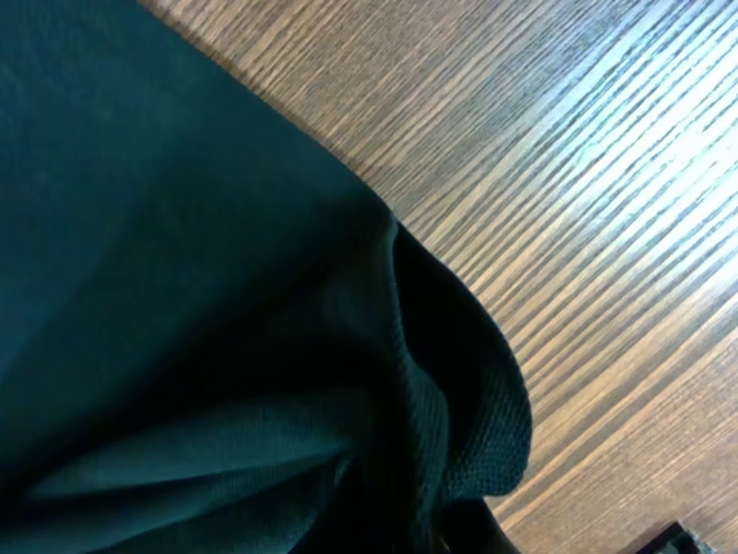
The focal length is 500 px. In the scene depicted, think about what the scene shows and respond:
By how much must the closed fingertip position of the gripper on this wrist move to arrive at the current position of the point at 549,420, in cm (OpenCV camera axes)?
(7.9, 3.3, 13.5)

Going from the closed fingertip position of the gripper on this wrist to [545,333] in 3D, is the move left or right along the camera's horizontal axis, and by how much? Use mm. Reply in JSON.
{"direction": "right", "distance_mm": 70}

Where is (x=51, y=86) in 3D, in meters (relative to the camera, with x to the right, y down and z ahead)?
(-0.097, -0.058, 0.159)

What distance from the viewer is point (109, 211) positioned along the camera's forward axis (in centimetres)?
17.6

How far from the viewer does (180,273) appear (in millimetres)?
185

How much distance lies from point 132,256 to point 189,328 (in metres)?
0.033

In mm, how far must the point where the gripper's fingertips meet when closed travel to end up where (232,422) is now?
117

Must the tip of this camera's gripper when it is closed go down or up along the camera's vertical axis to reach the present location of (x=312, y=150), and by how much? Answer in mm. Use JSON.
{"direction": "up", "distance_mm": 78}

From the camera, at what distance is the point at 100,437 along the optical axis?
0.686 ft

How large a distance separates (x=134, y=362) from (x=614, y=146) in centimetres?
20.0

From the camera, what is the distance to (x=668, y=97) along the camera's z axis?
17.4cm

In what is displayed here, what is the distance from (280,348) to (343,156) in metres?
0.076

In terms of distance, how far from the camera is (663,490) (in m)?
0.257

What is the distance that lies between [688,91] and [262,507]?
0.234 metres

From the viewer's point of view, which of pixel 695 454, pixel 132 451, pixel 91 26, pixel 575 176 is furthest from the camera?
pixel 695 454

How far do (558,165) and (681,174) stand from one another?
52mm

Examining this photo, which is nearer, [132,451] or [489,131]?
[489,131]

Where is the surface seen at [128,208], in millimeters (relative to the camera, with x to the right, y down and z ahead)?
(-82, -23, 176)

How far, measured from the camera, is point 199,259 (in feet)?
0.604

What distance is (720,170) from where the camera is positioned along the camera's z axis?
0.613 ft

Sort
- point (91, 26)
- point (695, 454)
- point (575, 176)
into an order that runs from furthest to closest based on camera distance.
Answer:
1. point (695, 454)
2. point (575, 176)
3. point (91, 26)

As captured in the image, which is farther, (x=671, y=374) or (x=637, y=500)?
(x=637, y=500)

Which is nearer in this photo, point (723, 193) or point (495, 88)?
point (495, 88)

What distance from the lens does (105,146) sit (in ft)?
0.548

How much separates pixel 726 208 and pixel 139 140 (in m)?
0.223

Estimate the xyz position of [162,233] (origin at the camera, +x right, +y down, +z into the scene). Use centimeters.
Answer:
(-7.2, -1.5, 18.0)

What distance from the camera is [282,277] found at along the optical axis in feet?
0.615
